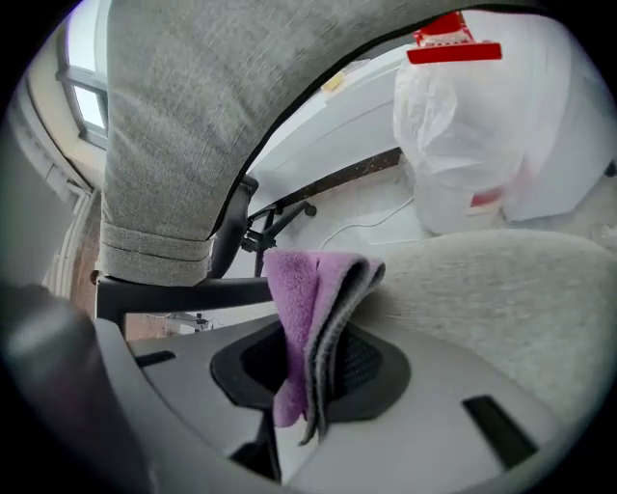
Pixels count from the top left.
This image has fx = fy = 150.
Is the point at 321,126 nearer the camera than the point at 218,175, or is it the reverse?

The point at 218,175

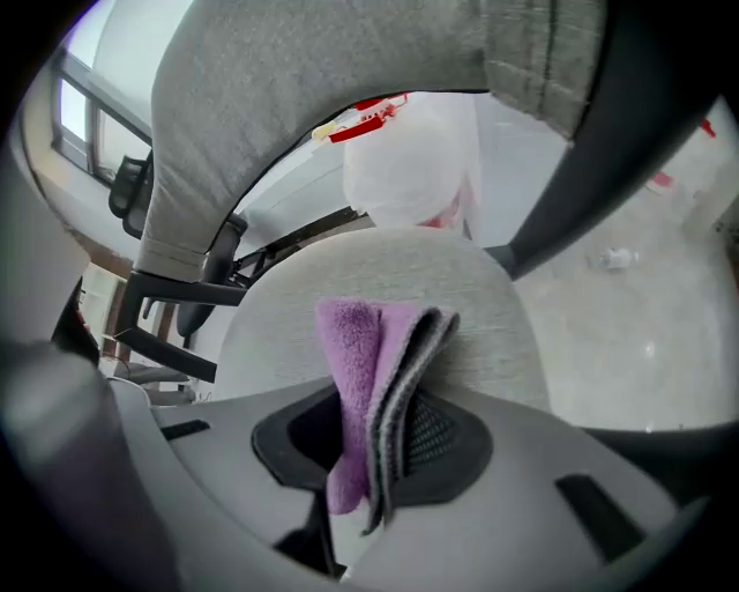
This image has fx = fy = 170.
Is the cloth at 370,370 nearer the camera than the point at 423,197, or is it the reverse?

The cloth at 370,370

